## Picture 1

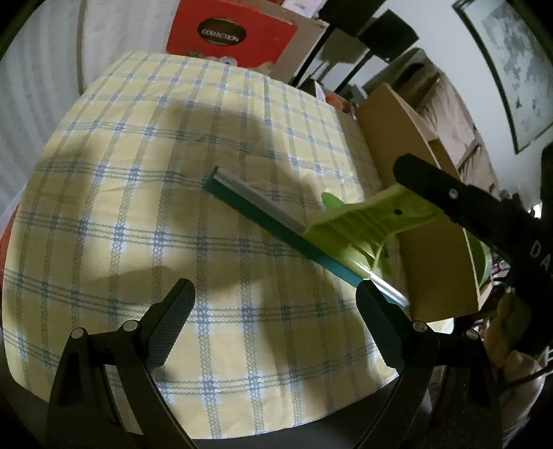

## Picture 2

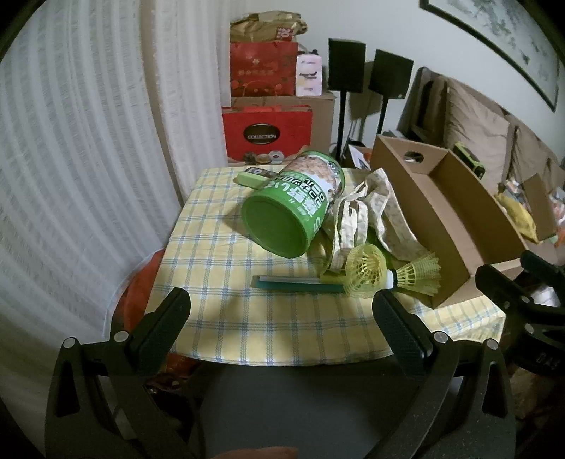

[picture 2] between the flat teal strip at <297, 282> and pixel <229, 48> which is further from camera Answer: pixel <229, 48>
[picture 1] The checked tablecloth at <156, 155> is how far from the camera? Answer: 14.2 cm
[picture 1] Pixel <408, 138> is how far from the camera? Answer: 23.3 cm
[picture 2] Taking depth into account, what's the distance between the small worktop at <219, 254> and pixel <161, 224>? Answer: 25.1 cm
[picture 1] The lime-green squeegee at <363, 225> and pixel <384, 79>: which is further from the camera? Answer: pixel <384, 79>
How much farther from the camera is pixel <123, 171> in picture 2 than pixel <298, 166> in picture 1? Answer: 13.4 cm
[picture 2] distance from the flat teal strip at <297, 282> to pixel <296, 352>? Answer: 8.7 cm
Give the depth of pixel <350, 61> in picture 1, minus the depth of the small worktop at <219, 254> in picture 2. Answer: 46.6 cm
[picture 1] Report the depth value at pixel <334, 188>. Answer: 21.8 cm
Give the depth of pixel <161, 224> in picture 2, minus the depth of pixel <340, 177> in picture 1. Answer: 22.9 cm
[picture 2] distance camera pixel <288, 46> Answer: 52.3 cm
